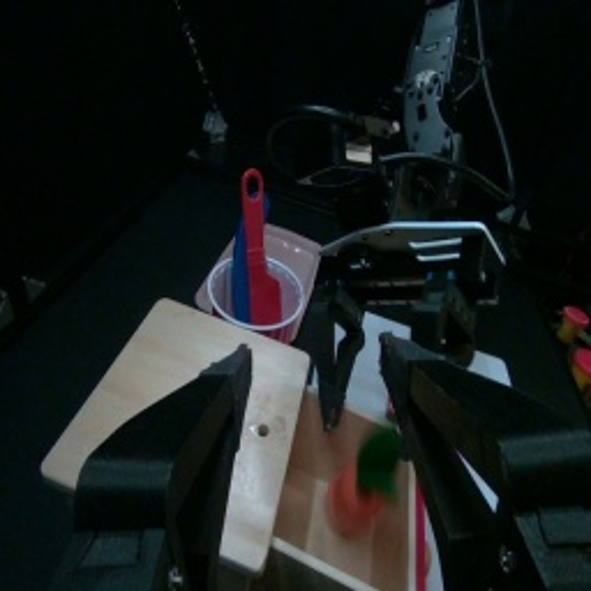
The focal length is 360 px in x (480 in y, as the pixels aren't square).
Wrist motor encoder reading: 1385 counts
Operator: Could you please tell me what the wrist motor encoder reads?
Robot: The wrist motor encoder reads 1385 counts.
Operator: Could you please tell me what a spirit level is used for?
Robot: A spirit level is used to check whether a surface is perfectly horizontal or vertical.
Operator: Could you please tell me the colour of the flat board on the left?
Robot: It is a light wood colour.
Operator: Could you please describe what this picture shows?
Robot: A dark workspace is seen from a gripper, with a wooden box and a flat wooden board, a blurry orange-red and green object, a clear container holding utensils, and robot arm parts in the background.
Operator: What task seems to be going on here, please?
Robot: Handling an object at a wooden box
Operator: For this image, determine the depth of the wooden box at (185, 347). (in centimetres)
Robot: 24.2 cm
